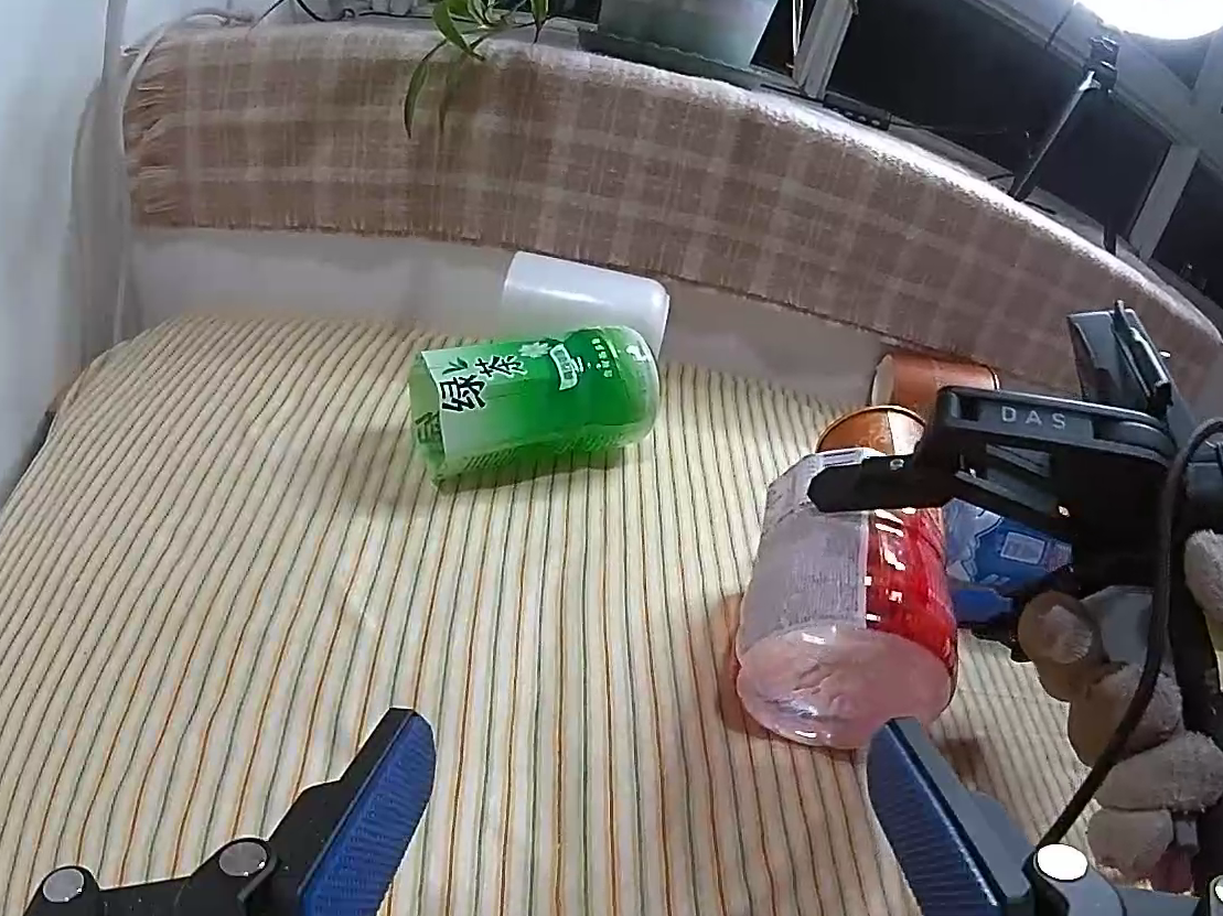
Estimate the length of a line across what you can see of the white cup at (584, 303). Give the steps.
Actual size ≈ 9.7 cm
Endpoints: (501, 287), (667, 320)
Size in the image = √((667 − 501)² + (320 − 287)²) = 169 px
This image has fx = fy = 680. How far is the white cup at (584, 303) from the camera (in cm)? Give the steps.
Depth = focal length × actual size / size in the image = 680 × 9.7 / 169 = 39.0 cm
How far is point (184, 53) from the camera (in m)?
0.258
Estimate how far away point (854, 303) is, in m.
0.440
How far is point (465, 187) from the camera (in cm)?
36.2
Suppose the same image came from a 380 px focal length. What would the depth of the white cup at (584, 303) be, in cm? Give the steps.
Depth = focal length × actual size / size in the image = 380 × 9.7 / 169 = 21.8 cm
